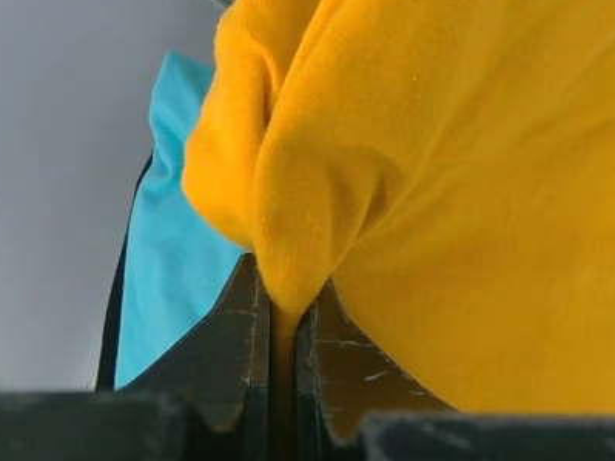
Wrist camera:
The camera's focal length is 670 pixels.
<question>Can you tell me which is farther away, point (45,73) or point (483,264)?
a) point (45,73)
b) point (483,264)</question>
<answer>a</answer>
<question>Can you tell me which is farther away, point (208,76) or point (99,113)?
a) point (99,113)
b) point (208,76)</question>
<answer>a</answer>
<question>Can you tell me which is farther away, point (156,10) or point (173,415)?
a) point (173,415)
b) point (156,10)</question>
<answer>b</answer>
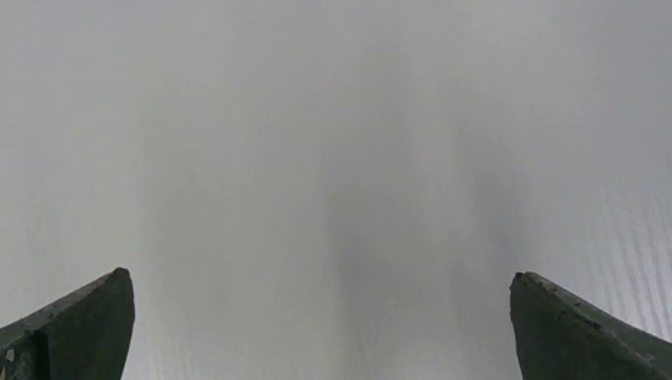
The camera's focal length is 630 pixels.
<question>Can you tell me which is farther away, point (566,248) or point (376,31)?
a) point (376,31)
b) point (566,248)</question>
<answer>a</answer>
